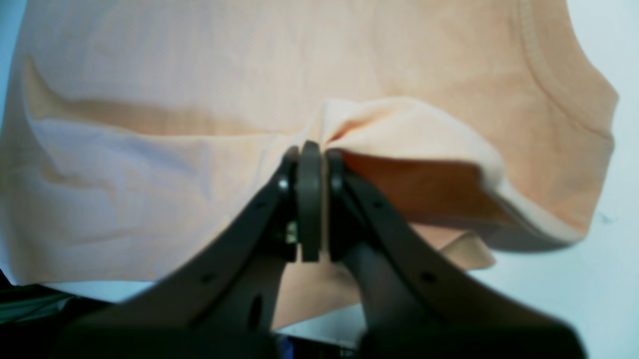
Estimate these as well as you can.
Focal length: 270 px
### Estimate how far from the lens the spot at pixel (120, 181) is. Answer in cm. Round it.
27

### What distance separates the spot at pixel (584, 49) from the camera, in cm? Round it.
15

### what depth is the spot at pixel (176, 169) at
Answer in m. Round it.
0.25

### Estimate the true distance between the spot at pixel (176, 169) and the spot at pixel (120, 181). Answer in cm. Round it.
8

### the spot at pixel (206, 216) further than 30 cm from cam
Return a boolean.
false

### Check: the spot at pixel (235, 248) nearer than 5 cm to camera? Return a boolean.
false

